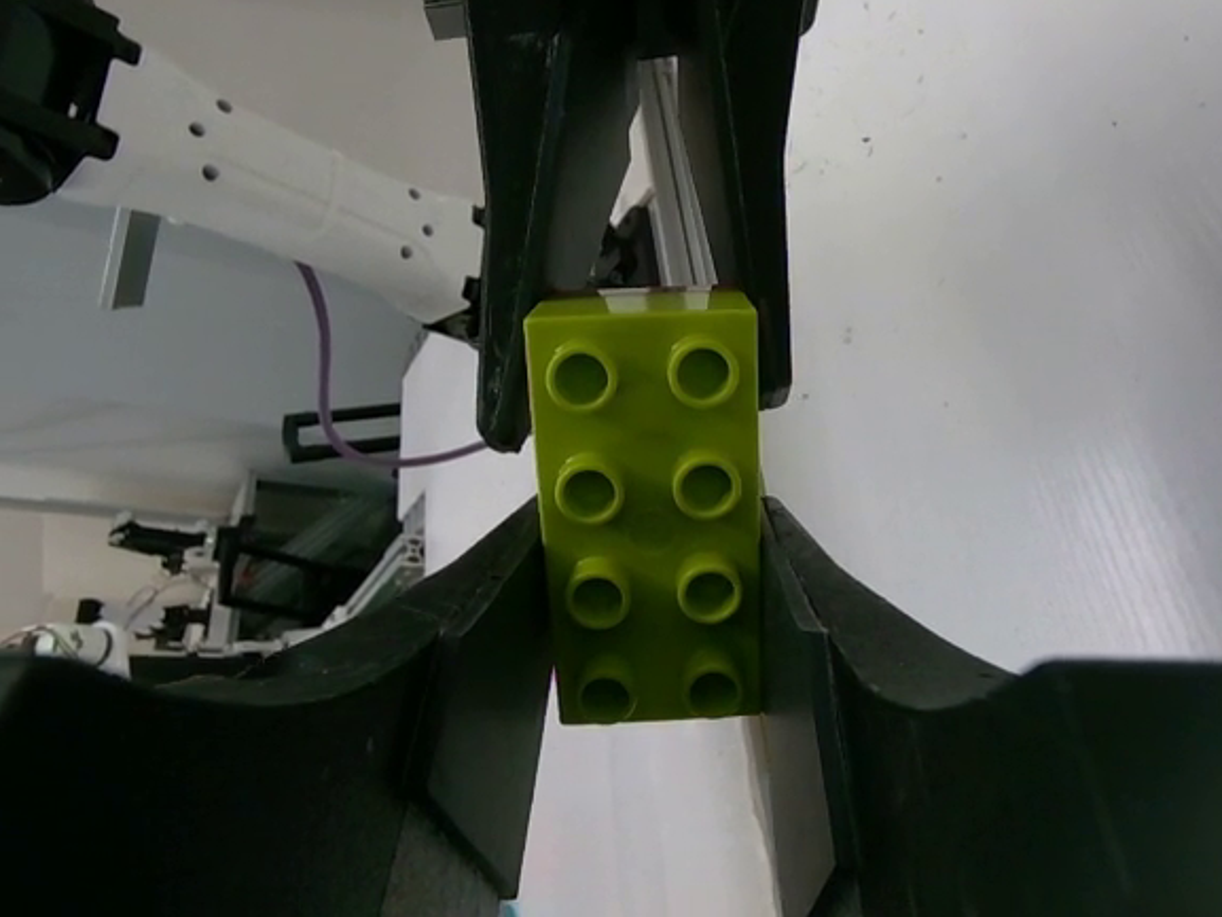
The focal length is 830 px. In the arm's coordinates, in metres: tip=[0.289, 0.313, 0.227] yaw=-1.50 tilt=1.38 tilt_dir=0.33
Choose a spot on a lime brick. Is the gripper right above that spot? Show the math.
Lime brick: pixel (647, 541)
Going straight down, the gripper lands at: (1204, 609)
Error right in the image ≈ 0.019 m (measured parallel to the ground, though from here the point appears left of the landing spot)
Error up in the image ≈ -0.010 m (measured parallel to the ground, though from here the point appears above the landing spot)
Image right, in the arm's axes = (cos(yaw), sin(yaw)) = (cos(-1.50), sin(-1.50)) = (0.071, -0.997)
Image up, in the arm's axes = (-sin(yaw), cos(yaw)) = (0.997, 0.071)
Move = error right × image right + error up × image up = 0.019 × (0.071, -0.997) + (-0.010) × (0.997, 0.071) = (-0.009, -0.020) m
Goal = tip + move = (0.289, 0.313) + (-0.009, -0.020) = (0.280, 0.293) m
Distance to move = √((-0.009)² + (-0.020)²) = 0.022 m
Lined up (within 0.02 m)? 0.022 ≥ 0.02, so no
